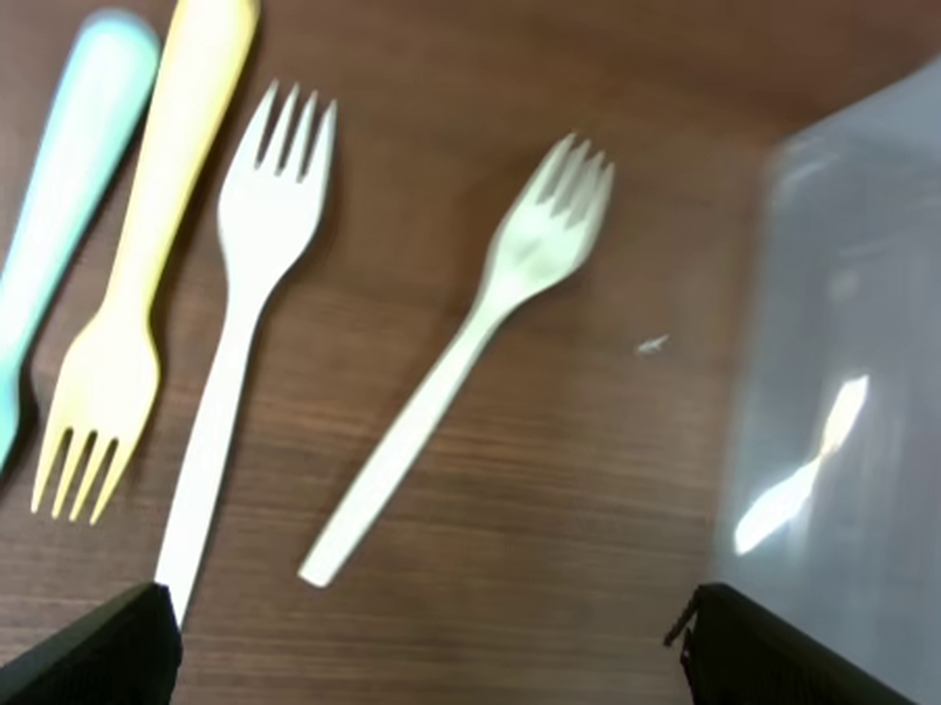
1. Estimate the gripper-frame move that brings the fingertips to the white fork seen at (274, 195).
The TCP reaches the white fork seen at (274, 195) after a tool-frame translation of 4.5 cm to the left, 3.5 cm up and 12.1 cm forward.
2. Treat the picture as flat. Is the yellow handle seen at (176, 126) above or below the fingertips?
In the picture, the yellow handle seen at (176, 126) is above the fingertips.
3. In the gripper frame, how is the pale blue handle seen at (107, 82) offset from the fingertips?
Move the gripper 9.1 cm to the left, 6.4 cm up and 13.1 cm forward.
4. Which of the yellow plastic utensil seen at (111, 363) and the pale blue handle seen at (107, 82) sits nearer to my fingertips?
Pretty sure it's the yellow plastic utensil.
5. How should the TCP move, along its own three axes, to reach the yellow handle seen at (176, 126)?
In gripper coordinates, the offset from the fingertips to the yellow handle seen at (176, 126) is 7.3 cm to the left, 5.2 cm up and 13.0 cm forward.
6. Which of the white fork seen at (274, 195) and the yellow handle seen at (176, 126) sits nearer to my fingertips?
Pretty sure it's the white fork.
